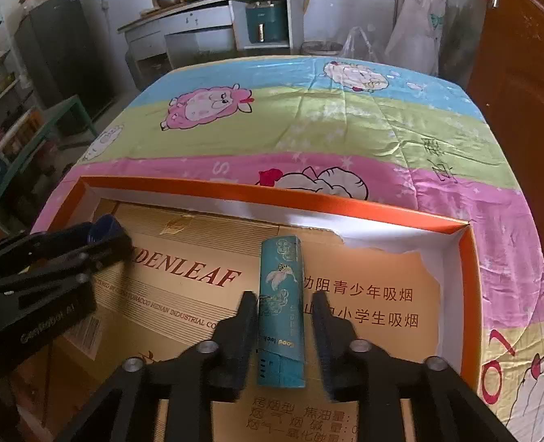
Looking through the camera, the surface at 341,87 is about 268 mm away.
The range from the camera to the surface at 277,261 is 132 mm.
The camera's distance to the surface at 457,264 comes out to 110 mm.
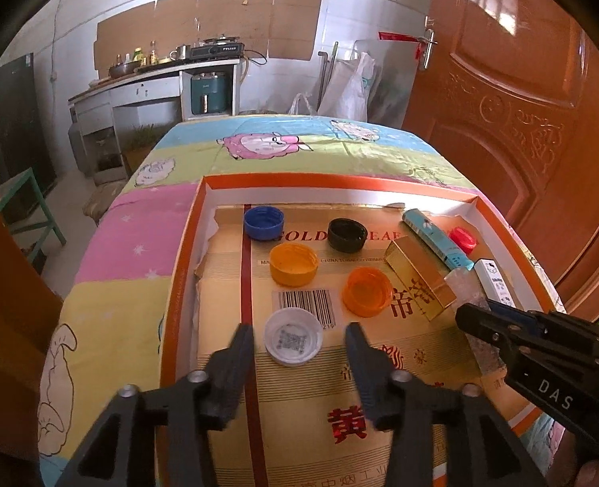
Looking through the camera, the surface at 308,364 is about 117 mm away.
The range from the camera to the surface at 168,155 is 296 mm.
The camera's distance to the surface at 325,99 comes out to 1338 mm.
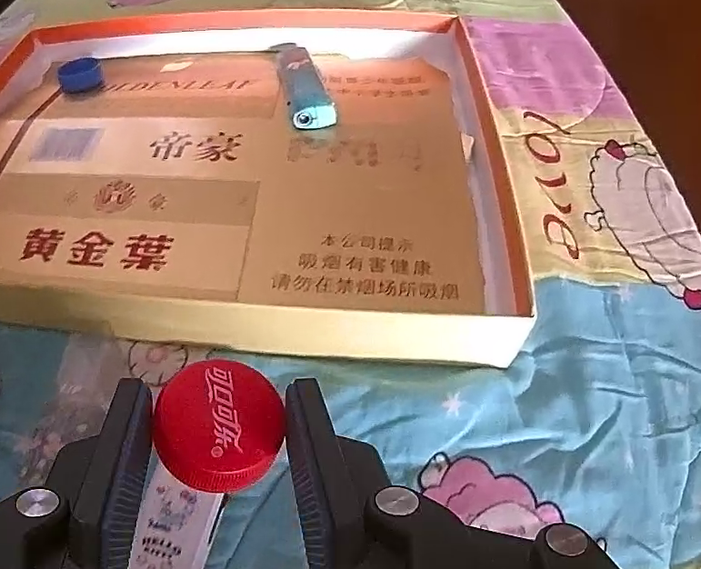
Looking through the camera, the surface at 502,116 is about 317 mm away.
The range from the camera to the surface at 311,44 is 343 mm.
The camera's distance to the surface at 319,275 comes out to 237 mm.
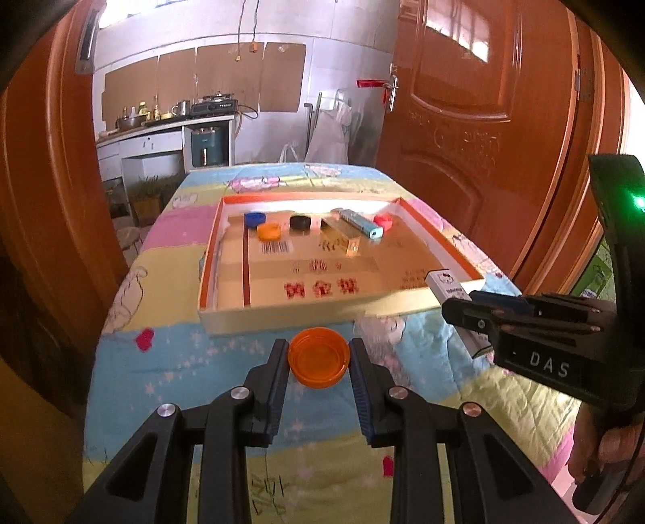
Looking through the camera, the surface at 140,149 is about 1152 mm away.
The range from the camera to the surface at 305,429 is 148 mm.
The camera's distance to the surface at 345,202 comes out to 390 mm.
